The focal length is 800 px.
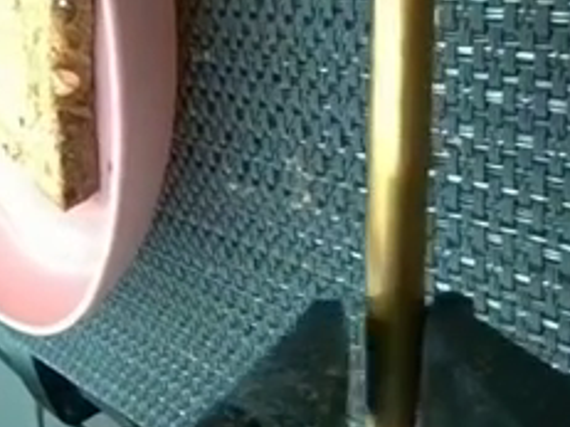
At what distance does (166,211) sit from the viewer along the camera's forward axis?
0.20 meters

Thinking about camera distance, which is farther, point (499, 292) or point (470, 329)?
point (499, 292)

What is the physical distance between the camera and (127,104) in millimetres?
140

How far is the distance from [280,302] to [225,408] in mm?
104

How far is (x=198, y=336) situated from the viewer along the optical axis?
0.685ft

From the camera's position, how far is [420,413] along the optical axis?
0.10 m

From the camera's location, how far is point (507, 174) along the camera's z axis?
12.0cm

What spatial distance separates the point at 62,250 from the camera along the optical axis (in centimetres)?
22.1

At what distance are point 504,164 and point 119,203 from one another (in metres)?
0.07

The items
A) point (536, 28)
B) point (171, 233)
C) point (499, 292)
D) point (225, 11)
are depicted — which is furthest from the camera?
point (171, 233)

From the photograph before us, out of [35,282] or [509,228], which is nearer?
[509,228]

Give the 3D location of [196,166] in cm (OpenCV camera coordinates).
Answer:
(-2.0, -1.1, 18.4)

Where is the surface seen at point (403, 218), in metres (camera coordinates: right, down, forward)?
(0.014, 0.001, 0.092)

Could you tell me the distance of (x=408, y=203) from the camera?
0.300 feet

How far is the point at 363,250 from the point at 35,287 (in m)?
0.11

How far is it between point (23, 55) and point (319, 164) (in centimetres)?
9.2

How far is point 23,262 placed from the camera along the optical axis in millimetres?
234

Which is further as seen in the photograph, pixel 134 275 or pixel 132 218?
pixel 134 275

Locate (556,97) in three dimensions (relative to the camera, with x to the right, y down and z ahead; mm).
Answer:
(38, -16, 109)

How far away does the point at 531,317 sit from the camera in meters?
0.13

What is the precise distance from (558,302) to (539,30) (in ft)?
0.14

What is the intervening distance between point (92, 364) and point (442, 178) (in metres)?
0.17

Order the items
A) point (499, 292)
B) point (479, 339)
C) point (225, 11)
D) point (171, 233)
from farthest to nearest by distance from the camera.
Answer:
point (171, 233), point (225, 11), point (499, 292), point (479, 339)
